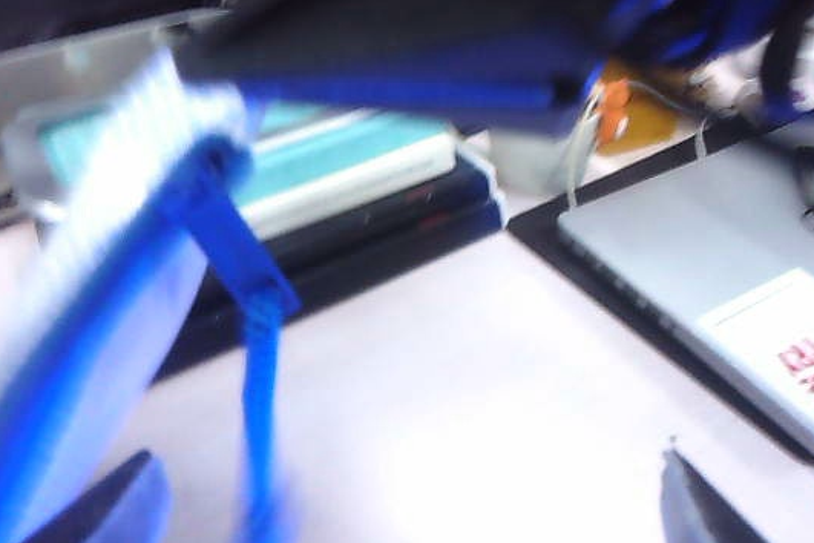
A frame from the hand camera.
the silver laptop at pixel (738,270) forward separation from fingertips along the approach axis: 0.310 meters
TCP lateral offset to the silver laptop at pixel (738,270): Right 0.177 meters
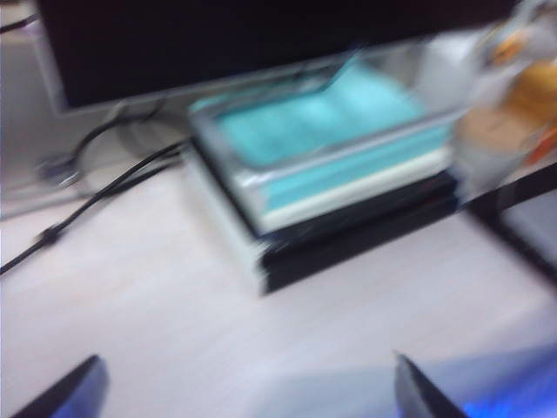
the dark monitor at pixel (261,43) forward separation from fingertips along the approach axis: 0.294 meters
